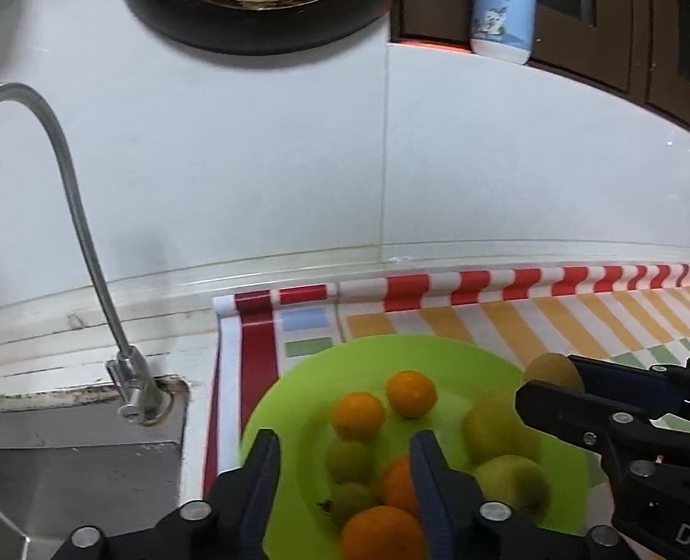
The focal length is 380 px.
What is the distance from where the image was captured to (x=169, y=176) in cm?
28.7

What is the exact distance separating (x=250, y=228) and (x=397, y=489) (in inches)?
9.58

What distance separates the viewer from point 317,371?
0.900 ft

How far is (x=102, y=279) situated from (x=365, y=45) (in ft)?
0.853

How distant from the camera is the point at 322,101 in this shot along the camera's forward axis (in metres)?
0.285

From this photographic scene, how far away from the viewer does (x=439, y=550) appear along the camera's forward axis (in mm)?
69

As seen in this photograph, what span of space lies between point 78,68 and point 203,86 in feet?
0.368

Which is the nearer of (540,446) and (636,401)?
(636,401)

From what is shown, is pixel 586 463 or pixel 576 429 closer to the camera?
pixel 576 429

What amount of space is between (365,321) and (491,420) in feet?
0.580

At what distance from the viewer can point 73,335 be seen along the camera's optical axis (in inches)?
12.33

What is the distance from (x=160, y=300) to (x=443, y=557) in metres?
0.326

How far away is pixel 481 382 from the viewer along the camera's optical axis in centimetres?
26.8

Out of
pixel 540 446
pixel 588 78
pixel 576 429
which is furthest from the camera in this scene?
pixel 588 78

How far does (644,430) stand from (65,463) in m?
0.366

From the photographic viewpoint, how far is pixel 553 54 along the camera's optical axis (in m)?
0.350

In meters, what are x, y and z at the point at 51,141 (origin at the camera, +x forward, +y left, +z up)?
(0.160, 0.163, 0.087)

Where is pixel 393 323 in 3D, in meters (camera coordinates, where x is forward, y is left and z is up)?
(0.356, -0.046, -0.040)

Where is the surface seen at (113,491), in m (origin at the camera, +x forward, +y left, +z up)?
(0.210, 0.172, -0.147)

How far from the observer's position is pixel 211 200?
0.306 meters

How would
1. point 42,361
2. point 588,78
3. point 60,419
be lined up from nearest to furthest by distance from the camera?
point 60,419 → point 42,361 → point 588,78

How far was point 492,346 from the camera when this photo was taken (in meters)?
0.326

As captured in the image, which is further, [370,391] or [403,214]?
[403,214]
